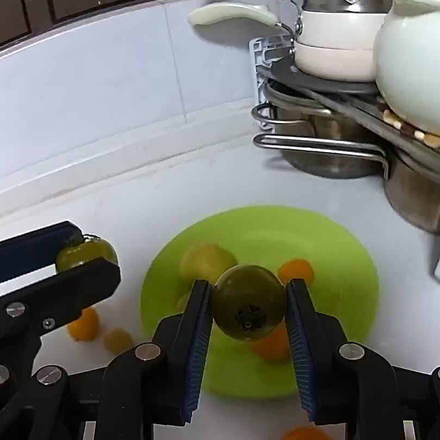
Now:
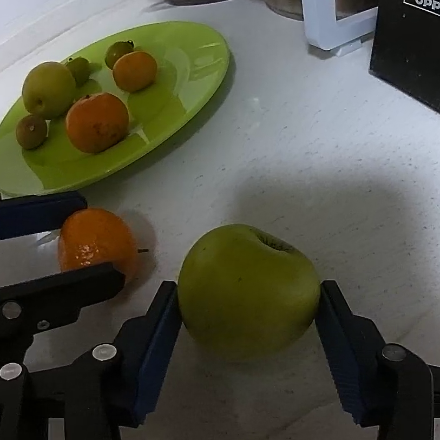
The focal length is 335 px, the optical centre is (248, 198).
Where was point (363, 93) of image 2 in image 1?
out of view
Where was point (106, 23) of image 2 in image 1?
[226, 165]
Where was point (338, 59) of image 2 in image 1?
out of view
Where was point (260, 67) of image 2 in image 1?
[393, 286]
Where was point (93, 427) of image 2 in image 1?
on the gripper
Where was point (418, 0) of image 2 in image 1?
out of view
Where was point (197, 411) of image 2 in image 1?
out of view
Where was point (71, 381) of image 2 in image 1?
on the gripper
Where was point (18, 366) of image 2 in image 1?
on the gripper
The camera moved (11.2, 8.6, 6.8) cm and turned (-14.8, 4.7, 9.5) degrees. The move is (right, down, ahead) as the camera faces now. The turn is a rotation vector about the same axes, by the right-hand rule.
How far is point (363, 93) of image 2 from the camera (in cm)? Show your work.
Same point in image 1: out of view, so can't triangulate
Estimated depth ≈ 20.9 cm
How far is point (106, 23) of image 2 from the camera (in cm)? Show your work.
Same point in image 1: (226, 165)
Lens distortion: too large to triangulate
Estimated depth ≈ 39.9 cm
